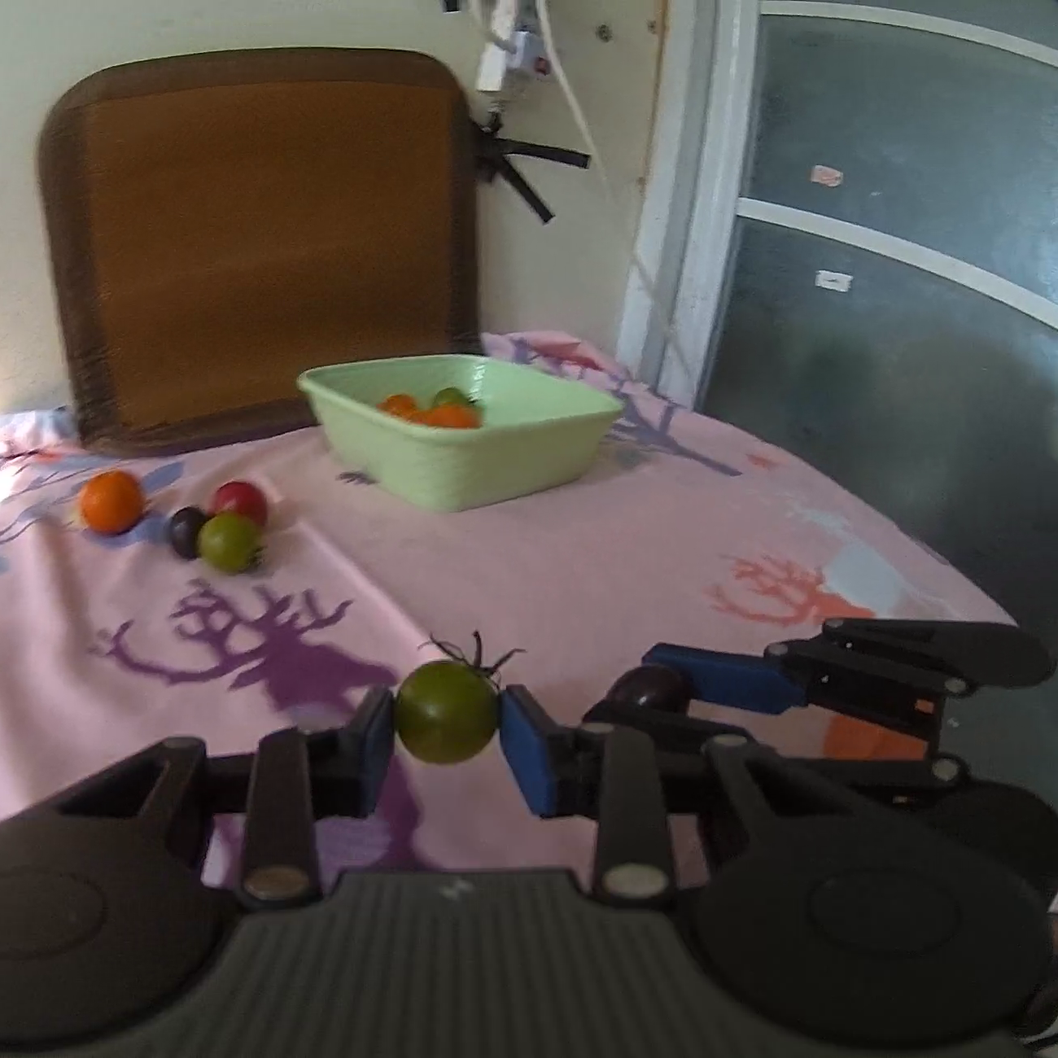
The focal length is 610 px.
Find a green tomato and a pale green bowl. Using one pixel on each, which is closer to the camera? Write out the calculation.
Green tomato: at (230, 538), depth ~ 25.6 cm
Pale green bowl: at (543, 427), depth ~ 32.4 cm
Depths: 25.6 < 32.4
Closer to the camera: green tomato
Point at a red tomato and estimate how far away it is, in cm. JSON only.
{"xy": [239, 497], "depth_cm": 28.5}
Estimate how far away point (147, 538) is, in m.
0.279
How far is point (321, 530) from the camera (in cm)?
30.5
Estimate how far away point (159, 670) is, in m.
0.208
